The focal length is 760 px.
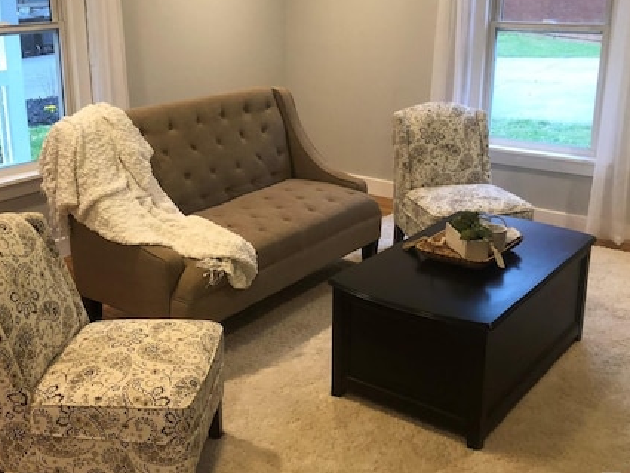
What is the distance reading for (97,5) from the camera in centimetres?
414

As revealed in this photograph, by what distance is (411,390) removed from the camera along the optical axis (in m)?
2.75

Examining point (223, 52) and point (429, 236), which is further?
point (223, 52)

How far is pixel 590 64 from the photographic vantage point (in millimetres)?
4594

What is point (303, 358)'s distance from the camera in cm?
321

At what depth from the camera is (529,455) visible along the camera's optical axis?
2.59m

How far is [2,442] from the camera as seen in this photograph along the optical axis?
6.98ft

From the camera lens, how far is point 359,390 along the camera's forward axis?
113 inches

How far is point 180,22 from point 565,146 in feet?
8.38

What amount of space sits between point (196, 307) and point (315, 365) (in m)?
0.56

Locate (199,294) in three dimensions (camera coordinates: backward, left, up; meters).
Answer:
(-2.94, 0.45, -0.22)

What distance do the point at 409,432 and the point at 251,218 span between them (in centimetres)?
129

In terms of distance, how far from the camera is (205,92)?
510 cm

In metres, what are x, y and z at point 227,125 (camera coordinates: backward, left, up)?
(-3.90, 0.45, 0.57)

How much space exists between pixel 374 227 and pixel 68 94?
190cm

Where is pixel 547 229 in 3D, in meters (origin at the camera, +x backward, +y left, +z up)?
(-3.38, -1.01, 0.03)

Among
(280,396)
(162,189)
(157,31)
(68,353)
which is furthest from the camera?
(157,31)

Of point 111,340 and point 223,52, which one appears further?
point 223,52

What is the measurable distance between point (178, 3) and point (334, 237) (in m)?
2.05

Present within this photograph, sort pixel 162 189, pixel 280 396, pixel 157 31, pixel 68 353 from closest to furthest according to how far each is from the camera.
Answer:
pixel 68 353, pixel 280 396, pixel 162 189, pixel 157 31

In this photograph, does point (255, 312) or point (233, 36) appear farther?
point (233, 36)

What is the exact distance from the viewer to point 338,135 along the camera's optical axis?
5.65m

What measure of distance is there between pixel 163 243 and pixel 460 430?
1303mm
